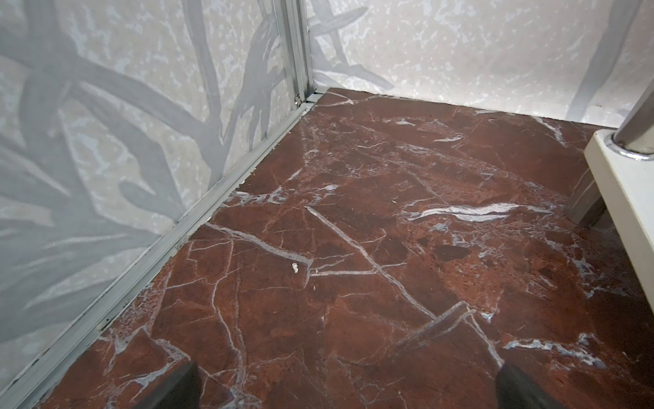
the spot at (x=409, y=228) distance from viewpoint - 24 cm
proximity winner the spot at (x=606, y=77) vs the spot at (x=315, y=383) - The spot at (x=315, y=383)
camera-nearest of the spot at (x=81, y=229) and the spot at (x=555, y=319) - The spot at (x=555, y=319)
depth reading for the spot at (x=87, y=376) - 19 cm
